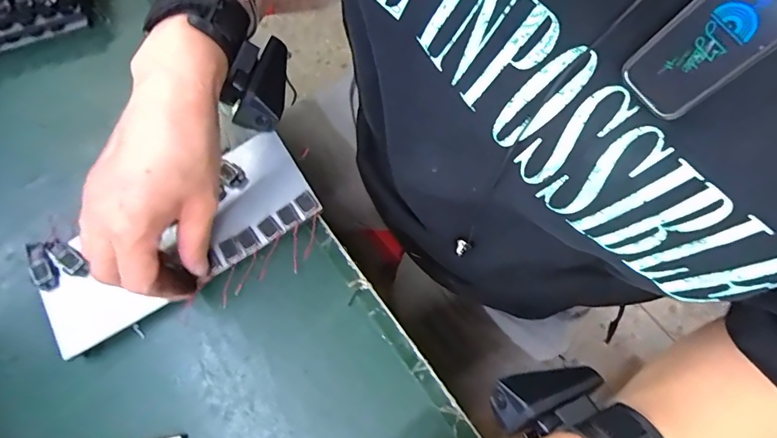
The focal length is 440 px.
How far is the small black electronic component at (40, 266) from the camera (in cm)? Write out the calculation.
Edge pixels: (36, 242), (48, 290)
Actual size: about 3.6 cm
Apparent size = sqrt((48 - 36)^2 + (290 - 242)^2) = 49 px
Depth = focal length * actual size / apparent size = 440 * 3.6 / 49 = 32.3 cm
